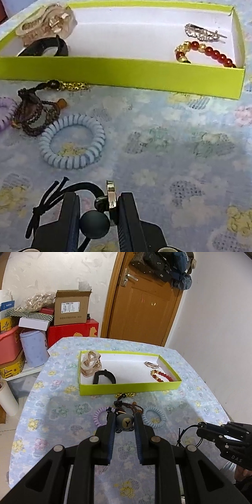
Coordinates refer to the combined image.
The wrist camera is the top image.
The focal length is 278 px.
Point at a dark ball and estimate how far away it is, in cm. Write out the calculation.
Position in the image: (94, 224)
Edges: (83, 234), (105, 214)
Size in the image = √((105 - 83)² + (234 - 214)²) = 30 px
Actual size ≈ 1.3 cm
Depth = focal length × actual size / size in the image = 278 × 1.3 / 30 = 12.0 cm
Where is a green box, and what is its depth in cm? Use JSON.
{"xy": [116, 75], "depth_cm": 25.2}
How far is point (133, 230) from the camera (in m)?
0.083
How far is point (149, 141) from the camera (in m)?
0.209
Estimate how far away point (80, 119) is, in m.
0.234
